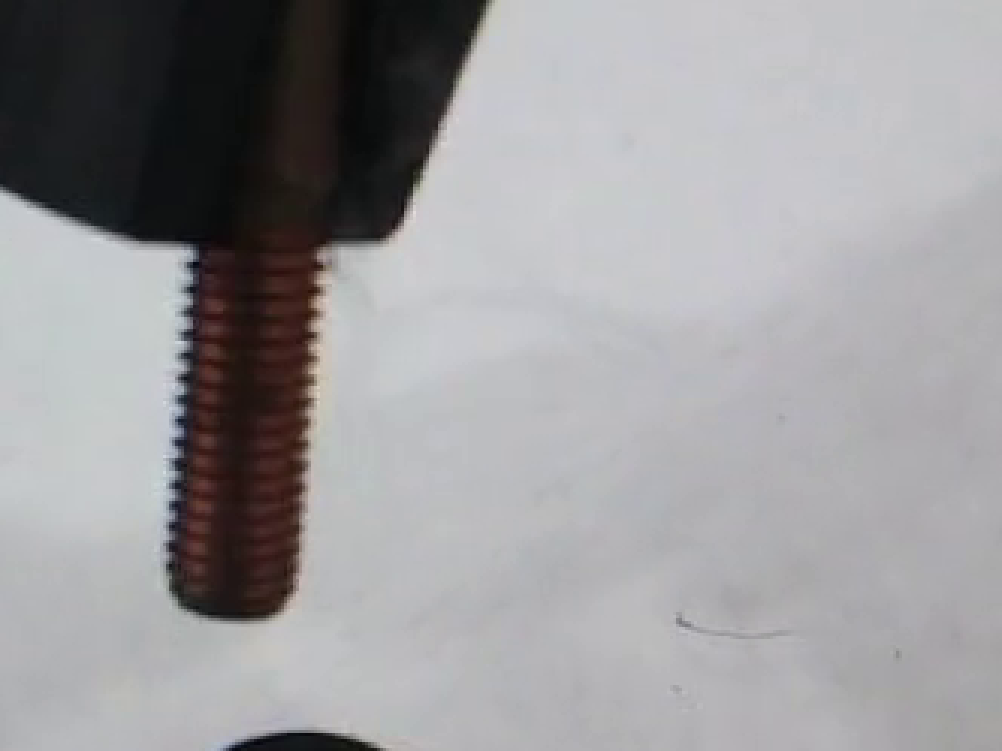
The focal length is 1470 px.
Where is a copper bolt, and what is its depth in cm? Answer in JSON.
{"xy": [255, 285], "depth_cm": 9.3}
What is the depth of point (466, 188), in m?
0.390
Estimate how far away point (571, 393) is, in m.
0.325
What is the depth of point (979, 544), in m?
0.259
